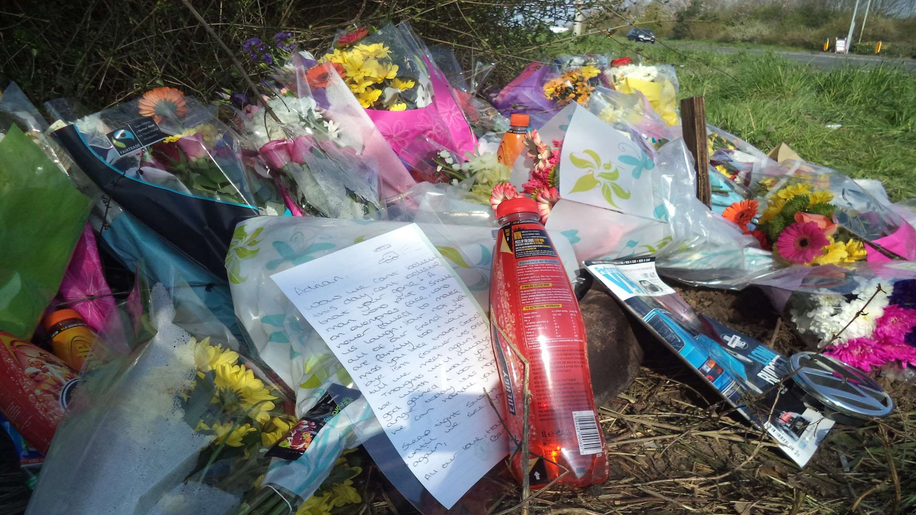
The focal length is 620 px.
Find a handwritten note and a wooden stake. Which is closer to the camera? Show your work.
Handwritten note: at (409, 353), depth ≈ 58.8 cm
Wooden stake: at (697, 143), depth ≈ 94.7 cm
Comparison: 58.8 < 94.7
Closer to the camera: handwritten note
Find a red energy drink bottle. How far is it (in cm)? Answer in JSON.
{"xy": [545, 349], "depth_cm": 56.4}
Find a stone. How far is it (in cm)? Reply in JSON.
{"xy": [609, 345], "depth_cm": 69.3}
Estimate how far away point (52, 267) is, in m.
0.639
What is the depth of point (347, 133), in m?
0.838
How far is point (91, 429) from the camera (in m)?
0.437
